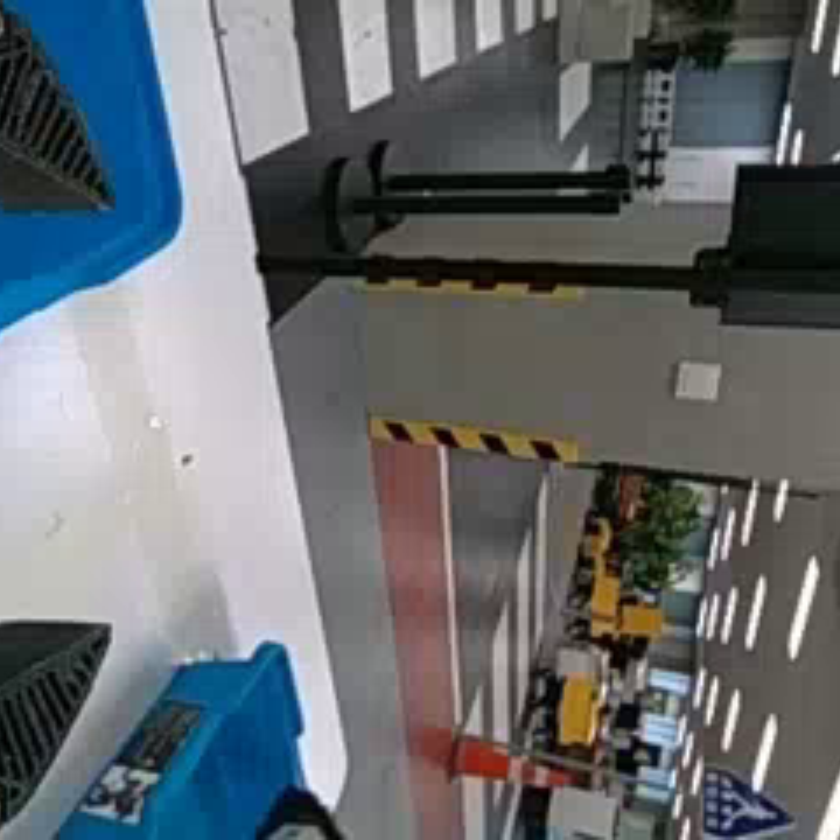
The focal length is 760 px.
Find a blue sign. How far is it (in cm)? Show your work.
Location: (740, 806)
Edge pixels: (705, 805), (782, 805)
Apparent size = 782 - 705 = 77 px
Real size ≈ 40.6 cm
Depth = focal length × real size / apparent size = 760 × 40.6 / 77 = 400.7 cm
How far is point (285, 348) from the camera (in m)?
2.265
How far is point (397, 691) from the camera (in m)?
3.679
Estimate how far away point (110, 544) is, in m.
0.486
